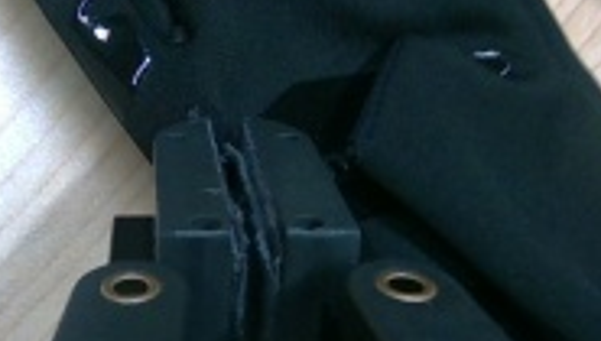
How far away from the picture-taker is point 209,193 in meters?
0.089

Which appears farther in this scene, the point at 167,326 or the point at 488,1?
the point at 488,1

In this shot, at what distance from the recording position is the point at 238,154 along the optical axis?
10.4 centimetres

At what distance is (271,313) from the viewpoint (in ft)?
0.277

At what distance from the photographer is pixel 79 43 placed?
10.8cm

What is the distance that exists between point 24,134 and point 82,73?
1.5 cm

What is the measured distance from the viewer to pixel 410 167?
12.3 cm

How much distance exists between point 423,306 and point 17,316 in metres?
0.063

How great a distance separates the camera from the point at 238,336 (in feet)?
0.292

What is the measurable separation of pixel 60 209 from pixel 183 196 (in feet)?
0.110

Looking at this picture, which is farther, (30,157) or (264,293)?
(30,157)

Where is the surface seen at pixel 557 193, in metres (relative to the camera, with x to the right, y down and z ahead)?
(0.046, 0.004, 0.138)

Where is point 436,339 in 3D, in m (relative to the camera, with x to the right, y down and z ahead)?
(0.012, 0.016, 0.069)

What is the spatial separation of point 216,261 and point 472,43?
8.7 centimetres

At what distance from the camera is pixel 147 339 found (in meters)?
0.066

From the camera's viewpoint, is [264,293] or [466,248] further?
[466,248]

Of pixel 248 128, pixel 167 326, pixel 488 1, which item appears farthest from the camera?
pixel 488 1

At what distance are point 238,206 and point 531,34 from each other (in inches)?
3.37

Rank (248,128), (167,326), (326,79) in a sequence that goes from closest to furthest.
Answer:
(167,326)
(248,128)
(326,79)

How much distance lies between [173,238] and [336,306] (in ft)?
0.065

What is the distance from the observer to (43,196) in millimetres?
111

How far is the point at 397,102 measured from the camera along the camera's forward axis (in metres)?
0.129

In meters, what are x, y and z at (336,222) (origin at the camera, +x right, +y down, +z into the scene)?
(0.004, 0.006, 0.084)
